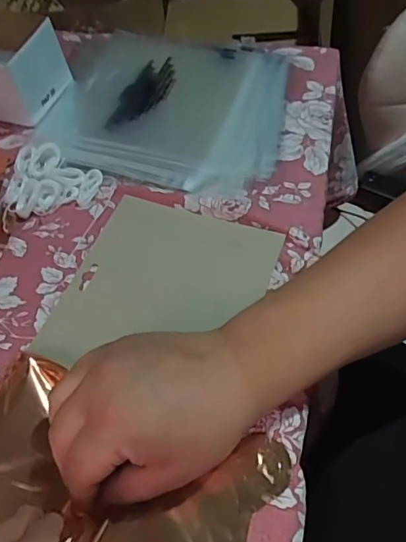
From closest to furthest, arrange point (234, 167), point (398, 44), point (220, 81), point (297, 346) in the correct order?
point (297, 346), point (234, 167), point (220, 81), point (398, 44)

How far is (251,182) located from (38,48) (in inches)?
11.11

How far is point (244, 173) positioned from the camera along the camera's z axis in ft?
1.603

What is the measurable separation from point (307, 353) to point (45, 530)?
182mm

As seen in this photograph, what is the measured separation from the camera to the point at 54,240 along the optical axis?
0.462 meters

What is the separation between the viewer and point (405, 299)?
329 millimetres

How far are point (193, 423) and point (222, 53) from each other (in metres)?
0.458

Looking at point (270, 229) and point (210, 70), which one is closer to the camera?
point (270, 229)

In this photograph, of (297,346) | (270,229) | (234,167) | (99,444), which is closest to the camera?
(99,444)

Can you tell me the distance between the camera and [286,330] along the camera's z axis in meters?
0.308

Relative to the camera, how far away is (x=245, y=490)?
332 millimetres

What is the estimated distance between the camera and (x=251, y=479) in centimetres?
33.5

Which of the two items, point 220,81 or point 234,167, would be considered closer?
point 234,167

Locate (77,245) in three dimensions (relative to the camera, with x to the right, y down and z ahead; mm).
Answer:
(-116, -23, 458)

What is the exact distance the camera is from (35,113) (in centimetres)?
54.7

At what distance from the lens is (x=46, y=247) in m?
0.459

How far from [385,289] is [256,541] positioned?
180 mm

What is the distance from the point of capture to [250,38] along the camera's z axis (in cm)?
135.4

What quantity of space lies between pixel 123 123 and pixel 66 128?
62 mm

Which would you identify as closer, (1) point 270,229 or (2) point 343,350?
(2) point 343,350

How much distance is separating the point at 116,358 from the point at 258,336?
0.287 feet

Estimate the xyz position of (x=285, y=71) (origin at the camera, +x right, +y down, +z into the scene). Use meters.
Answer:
(0.099, -0.238, 0.582)

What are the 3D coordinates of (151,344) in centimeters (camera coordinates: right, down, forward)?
(-3.2, 4.6, 31.3)
